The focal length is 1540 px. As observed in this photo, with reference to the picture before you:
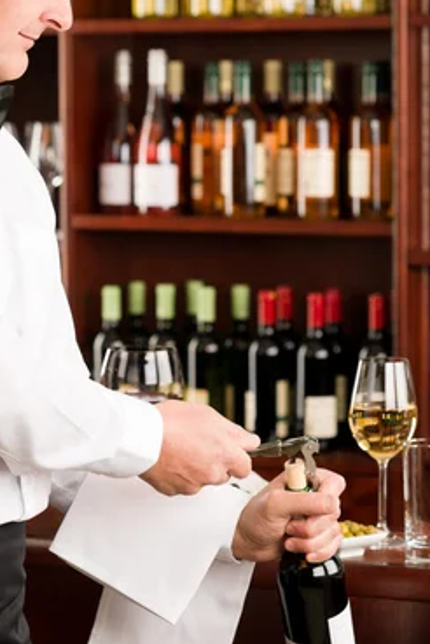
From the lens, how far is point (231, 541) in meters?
1.76

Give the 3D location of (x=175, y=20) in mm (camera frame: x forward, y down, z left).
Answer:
(3517, -693, 90)

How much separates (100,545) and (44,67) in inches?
92.8

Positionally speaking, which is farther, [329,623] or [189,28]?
[189,28]

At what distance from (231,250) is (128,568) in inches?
83.7

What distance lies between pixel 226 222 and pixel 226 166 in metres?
0.14

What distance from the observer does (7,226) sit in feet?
5.33

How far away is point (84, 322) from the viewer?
373 centimetres

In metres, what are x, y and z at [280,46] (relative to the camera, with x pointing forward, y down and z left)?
(3.71, -0.67, -0.16)

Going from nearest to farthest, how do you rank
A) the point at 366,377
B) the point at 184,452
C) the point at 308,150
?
the point at 184,452, the point at 366,377, the point at 308,150

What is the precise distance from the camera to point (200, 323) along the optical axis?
144 inches

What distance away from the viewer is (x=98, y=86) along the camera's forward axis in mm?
3719

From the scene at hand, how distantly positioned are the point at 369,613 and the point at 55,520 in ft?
1.65

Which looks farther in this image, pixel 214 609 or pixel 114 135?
pixel 114 135

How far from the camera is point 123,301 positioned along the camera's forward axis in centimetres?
386

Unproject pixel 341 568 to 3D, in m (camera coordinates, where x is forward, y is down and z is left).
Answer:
(1.73, 0.27, -0.14)

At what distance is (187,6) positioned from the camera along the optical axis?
355cm

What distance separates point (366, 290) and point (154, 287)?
0.53m

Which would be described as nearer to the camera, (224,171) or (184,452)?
(184,452)

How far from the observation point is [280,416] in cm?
355

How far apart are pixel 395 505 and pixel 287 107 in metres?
1.00

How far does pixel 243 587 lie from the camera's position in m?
1.79

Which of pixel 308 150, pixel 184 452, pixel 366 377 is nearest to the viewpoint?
pixel 184 452
